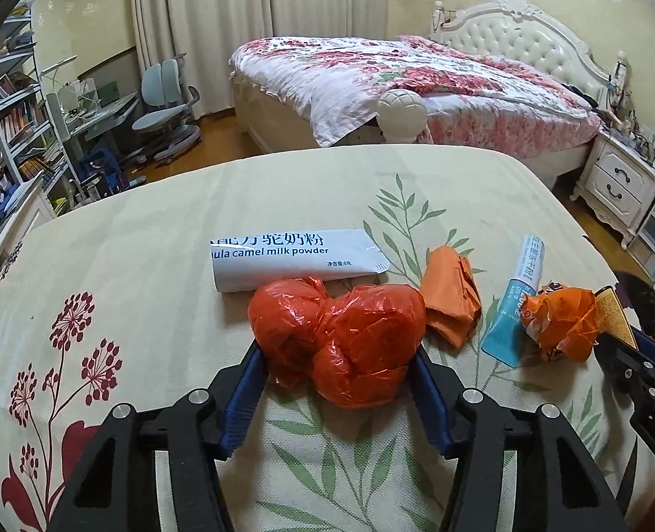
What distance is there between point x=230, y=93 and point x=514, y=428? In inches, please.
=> About 114.9 in apart.
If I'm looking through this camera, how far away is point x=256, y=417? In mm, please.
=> 106 mm.
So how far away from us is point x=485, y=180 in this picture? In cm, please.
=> I'd estimate 22.5 cm.
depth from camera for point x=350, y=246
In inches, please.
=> 6.1 in from the camera.
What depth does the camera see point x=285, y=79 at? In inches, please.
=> 28.2 in, roughly.
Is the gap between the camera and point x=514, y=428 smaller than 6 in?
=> yes
